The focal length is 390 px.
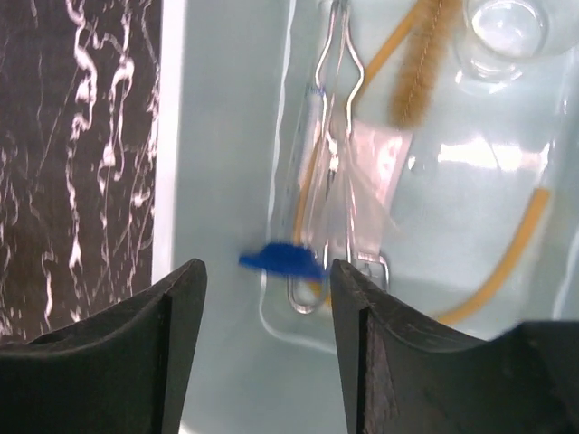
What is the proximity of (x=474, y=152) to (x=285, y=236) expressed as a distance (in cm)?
13.9

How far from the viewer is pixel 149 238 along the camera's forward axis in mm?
354

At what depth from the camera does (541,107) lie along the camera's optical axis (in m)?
0.24

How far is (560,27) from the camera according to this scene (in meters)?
0.23

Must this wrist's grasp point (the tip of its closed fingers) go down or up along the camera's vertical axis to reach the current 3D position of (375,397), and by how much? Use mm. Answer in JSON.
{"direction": "down", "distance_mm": 19}

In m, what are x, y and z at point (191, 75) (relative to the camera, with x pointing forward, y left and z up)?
(0.162, 0.041, 0.059)

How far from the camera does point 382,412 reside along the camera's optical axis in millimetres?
76

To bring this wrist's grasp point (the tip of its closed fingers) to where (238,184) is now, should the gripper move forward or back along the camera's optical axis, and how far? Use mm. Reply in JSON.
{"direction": "forward", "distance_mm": 67}

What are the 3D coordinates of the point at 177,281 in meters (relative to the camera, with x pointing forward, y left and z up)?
(0.116, 0.033, -0.019)

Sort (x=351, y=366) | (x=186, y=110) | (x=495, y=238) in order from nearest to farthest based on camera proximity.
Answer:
(x=351, y=366) → (x=186, y=110) → (x=495, y=238)

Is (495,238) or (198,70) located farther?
(495,238)

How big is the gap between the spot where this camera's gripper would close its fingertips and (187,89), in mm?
81

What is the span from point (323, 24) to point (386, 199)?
0.413ft

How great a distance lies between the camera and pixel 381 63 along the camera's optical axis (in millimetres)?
261

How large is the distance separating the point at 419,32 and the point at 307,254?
157mm

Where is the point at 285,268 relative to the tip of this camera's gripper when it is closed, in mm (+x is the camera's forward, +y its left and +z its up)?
(76, -7, -11)

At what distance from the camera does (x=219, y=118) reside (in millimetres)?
187

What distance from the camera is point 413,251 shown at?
278 mm

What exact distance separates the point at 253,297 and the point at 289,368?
51 millimetres

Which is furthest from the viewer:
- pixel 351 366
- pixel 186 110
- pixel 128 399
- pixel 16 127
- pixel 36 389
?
pixel 16 127

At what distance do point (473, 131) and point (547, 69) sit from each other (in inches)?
2.08

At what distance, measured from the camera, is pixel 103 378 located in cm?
6.5

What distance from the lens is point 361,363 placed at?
0.09 m

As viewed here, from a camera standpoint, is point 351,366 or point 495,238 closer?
point 351,366

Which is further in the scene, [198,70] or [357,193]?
[357,193]

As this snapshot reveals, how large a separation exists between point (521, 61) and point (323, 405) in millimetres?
238

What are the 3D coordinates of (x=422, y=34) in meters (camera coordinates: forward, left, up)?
(0.246, -0.084, 0.114)
